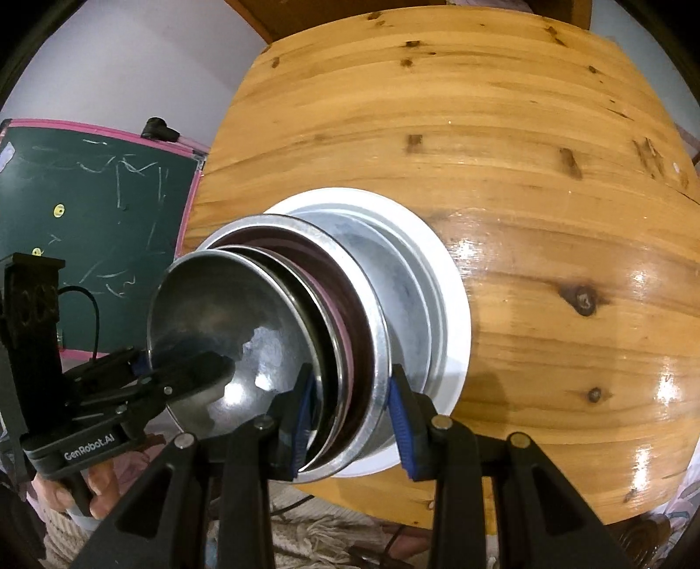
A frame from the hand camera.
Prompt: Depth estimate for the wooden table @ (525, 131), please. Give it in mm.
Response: 158

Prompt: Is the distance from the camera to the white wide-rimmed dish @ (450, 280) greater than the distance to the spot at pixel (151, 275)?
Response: nope

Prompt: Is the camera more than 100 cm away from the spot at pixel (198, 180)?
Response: nope

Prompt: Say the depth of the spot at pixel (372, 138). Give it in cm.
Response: 21.0

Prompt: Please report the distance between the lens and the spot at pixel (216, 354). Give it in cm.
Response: 14.2

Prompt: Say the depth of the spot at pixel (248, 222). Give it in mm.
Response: 135

